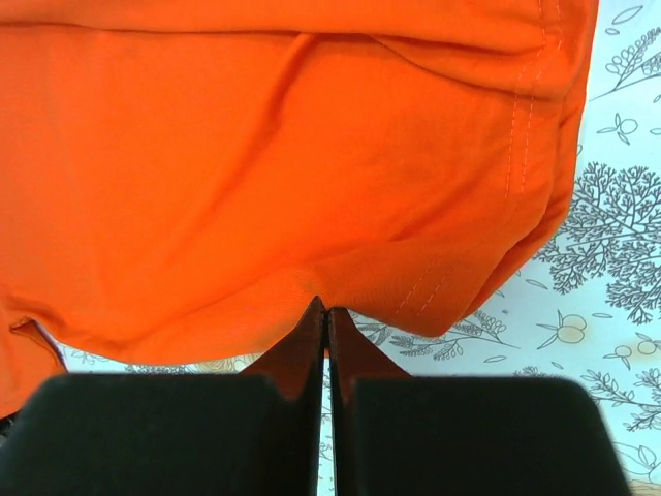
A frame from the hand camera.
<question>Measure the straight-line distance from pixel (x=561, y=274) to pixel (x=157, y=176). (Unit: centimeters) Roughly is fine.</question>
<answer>22</answer>
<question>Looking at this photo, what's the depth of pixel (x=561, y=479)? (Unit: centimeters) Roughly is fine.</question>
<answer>3</answer>
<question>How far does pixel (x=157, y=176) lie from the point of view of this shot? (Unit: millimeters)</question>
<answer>241</answer>
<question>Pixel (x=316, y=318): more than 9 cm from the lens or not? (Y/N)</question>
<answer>Y</answer>
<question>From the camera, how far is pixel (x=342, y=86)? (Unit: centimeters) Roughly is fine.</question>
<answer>18</answer>
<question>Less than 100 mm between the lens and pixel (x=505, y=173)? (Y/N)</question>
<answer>N</answer>
